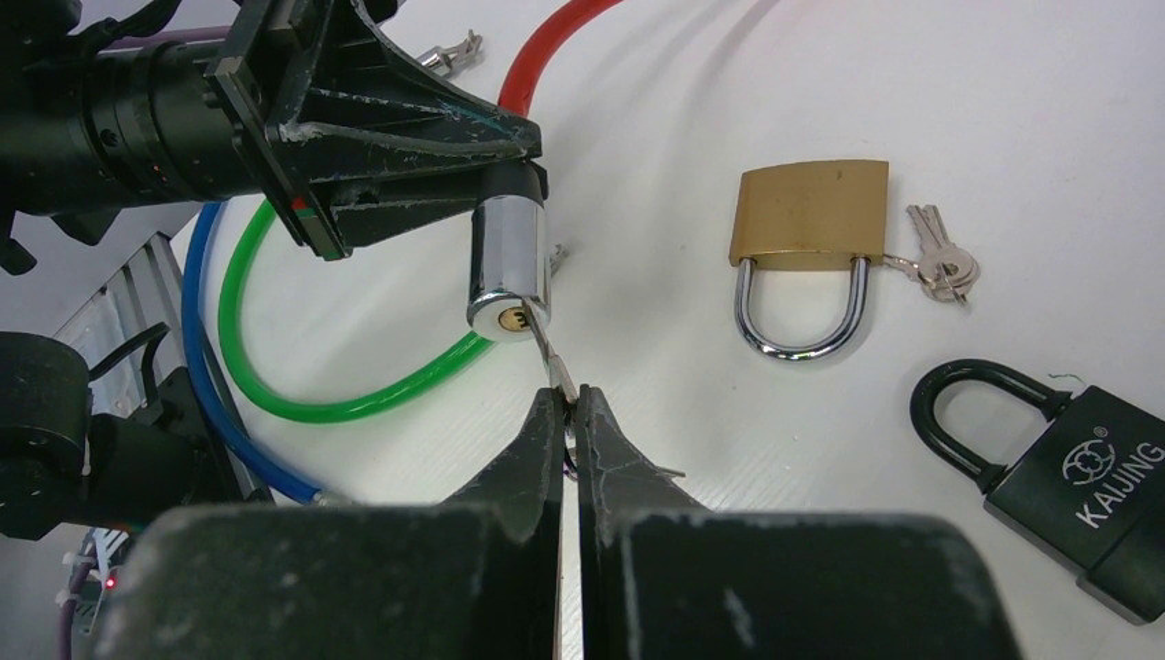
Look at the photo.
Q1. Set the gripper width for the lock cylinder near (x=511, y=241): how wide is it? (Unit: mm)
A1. around 23 mm

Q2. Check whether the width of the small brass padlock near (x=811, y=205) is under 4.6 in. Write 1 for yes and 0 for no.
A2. 1

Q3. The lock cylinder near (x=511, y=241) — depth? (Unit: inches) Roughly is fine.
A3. around 7 in

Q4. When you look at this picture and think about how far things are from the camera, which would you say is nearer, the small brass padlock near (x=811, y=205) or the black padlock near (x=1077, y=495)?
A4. the black padlock

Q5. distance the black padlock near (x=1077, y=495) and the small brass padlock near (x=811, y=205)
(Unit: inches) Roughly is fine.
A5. around 6 in

